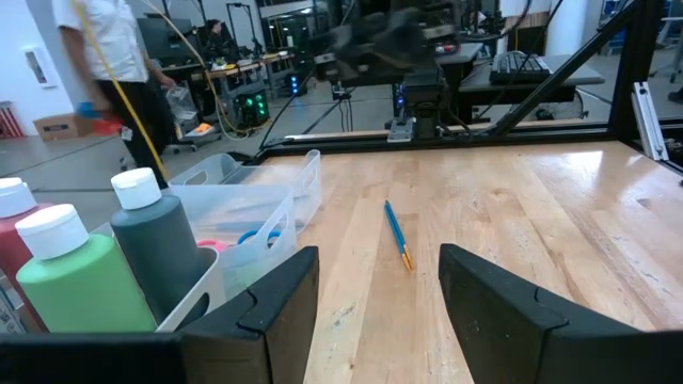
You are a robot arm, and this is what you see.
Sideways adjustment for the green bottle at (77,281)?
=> Left by 16.0 cm.
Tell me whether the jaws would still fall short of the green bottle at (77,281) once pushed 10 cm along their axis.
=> No.
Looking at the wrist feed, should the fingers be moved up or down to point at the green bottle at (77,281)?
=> Down.
